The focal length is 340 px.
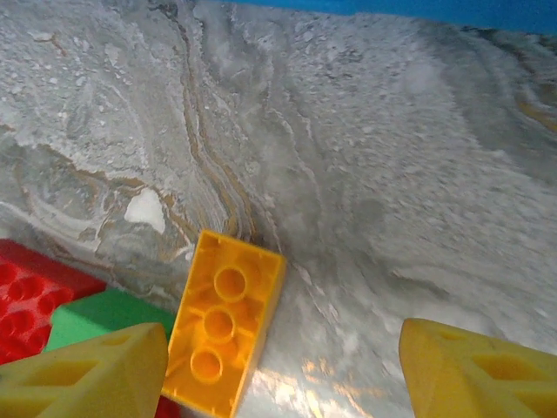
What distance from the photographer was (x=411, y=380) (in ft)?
0.286

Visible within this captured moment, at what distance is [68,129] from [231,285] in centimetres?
11.5

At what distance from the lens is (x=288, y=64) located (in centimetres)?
13.9

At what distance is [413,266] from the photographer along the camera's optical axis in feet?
0.421

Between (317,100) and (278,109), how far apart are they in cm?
1.6

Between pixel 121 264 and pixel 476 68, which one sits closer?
pixel 476 68

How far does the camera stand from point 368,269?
13.2 cm

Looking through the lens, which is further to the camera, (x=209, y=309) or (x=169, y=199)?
(x=169, y=199)

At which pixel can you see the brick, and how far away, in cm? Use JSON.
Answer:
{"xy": [226, 322], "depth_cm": 12.8}

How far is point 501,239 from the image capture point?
0.121 meters

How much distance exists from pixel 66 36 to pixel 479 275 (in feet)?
0.696

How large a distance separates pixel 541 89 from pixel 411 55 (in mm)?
46

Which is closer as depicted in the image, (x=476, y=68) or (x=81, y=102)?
(x=476, y=68)

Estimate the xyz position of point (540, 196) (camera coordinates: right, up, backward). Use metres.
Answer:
(0.092, 0.005, -0.119)

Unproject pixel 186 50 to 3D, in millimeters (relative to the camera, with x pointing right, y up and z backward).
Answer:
(-41, 71, -150)

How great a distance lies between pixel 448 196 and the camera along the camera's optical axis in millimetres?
126

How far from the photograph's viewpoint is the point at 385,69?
0.131 m

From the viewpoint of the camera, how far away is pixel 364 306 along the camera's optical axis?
0.132 meters
